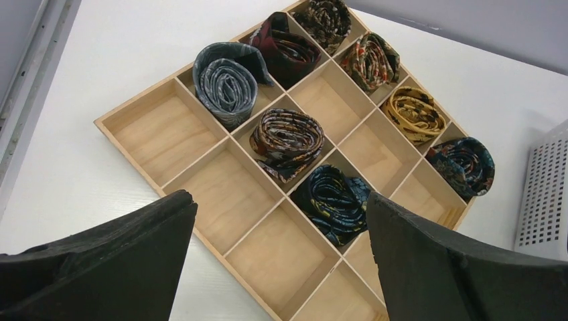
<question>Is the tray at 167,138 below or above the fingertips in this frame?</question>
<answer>Above</answer>
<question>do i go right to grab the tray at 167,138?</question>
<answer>No</answer>
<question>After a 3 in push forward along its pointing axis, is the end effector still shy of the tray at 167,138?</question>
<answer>Yes</answer>
